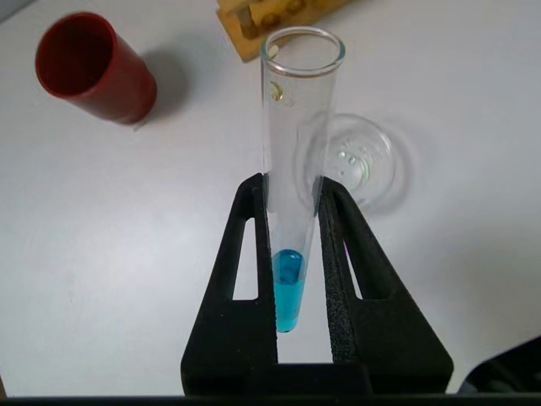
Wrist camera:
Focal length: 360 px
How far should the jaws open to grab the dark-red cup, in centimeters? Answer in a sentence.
The dark-red cup measures 7.4 centimetres across.
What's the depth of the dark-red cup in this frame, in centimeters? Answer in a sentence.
Along the camera's viewing axis, the dark-red cup is 38.4 centimetres out.
